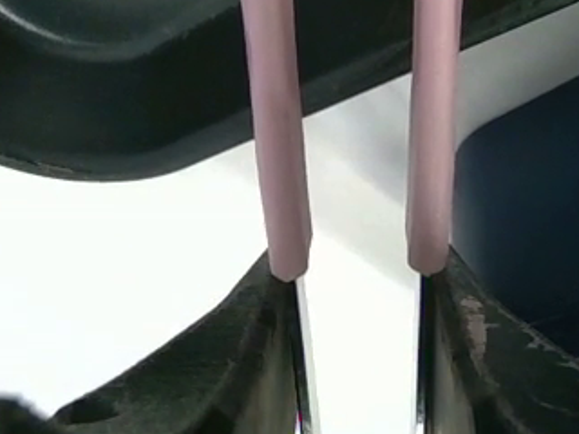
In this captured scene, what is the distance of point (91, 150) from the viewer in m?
0.167

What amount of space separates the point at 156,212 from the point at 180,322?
0.069 metres

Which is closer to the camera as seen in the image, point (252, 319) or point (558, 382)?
point (558, 382)

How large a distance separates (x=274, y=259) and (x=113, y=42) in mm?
71

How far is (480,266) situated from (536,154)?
26 mm

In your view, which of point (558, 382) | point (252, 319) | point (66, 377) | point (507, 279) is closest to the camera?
point (558, 382)

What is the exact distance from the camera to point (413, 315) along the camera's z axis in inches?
10.04

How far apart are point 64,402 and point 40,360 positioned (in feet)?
0.149

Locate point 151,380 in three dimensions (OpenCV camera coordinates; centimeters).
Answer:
(-1.4, 1.7, 8.4)

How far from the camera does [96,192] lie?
217 millimetres

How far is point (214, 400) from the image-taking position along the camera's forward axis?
0.077 meters

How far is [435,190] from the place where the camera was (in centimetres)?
11.1

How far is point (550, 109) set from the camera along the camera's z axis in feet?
0.519

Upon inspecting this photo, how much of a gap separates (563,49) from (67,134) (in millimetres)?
104

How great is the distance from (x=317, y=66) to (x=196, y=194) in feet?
0.272

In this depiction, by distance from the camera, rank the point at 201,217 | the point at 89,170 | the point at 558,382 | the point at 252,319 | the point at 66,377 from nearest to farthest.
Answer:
the point at 558,382 → the point at 252,319 → the point at 89,170 → the point at 201,217 → the point at 66,377

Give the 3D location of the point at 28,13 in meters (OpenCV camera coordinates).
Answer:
(-0.054, -0.042, 0.164)

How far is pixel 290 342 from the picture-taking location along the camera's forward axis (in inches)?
5.12

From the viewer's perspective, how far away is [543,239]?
5.65 inches

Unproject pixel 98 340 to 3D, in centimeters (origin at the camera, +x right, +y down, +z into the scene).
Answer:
(-6.9, 4.5, 30.1)

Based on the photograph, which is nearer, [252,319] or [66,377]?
[252,319]

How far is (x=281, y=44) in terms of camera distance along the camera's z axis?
100 millimetres

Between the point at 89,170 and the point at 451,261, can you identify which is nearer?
the point at 451,261
